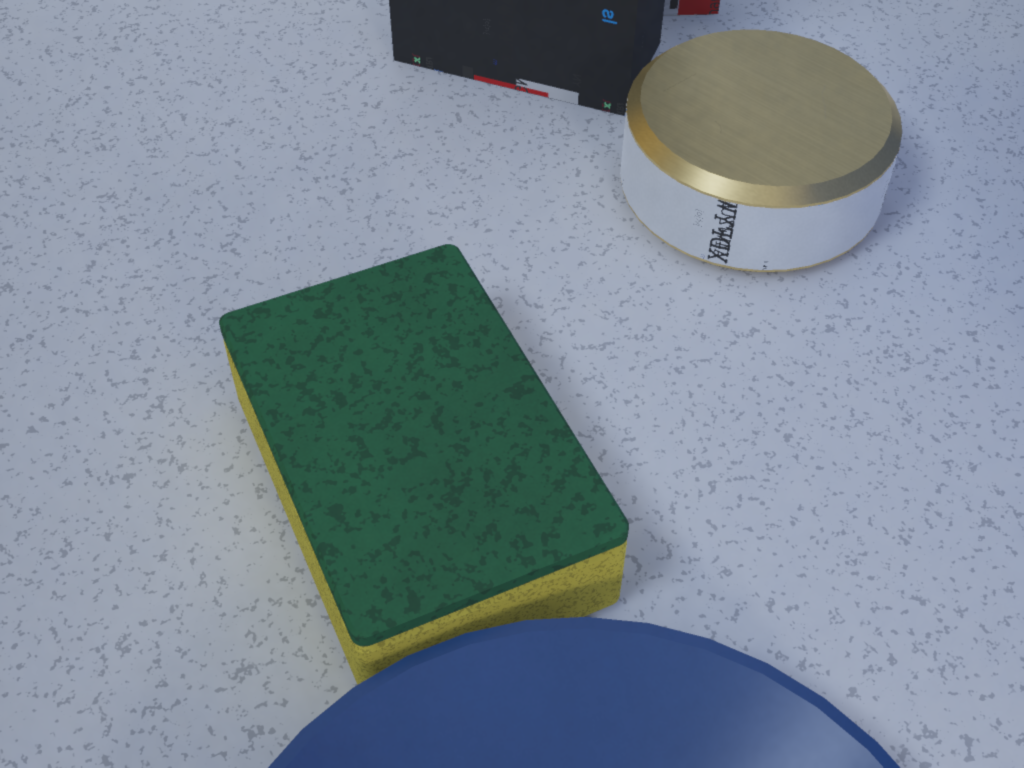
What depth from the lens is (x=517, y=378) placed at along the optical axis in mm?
321

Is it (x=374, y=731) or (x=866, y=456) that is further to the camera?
(x=866, y=456)

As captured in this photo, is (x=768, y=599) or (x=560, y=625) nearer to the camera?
(x=560, y=625)

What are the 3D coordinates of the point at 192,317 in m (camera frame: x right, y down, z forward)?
(-0.096, -0.020, 0.381)

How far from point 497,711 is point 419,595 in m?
0.032

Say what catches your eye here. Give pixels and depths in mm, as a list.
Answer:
- can (758, 150): 377 mm

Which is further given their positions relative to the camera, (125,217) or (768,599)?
(125,217)

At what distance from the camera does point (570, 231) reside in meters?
0.405

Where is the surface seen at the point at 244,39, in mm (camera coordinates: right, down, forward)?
(-99, -127, 470)

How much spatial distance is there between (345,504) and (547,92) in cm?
20.5

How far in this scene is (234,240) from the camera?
0.402 m

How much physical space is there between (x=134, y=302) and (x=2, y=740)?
0.140 m

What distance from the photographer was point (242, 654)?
0.309 meters

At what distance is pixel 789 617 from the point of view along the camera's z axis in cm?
31.7

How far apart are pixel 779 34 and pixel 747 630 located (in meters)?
0.204

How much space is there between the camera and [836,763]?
0.892 feet

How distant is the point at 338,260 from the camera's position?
0.396 meters

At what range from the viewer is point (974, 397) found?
1.189 feet
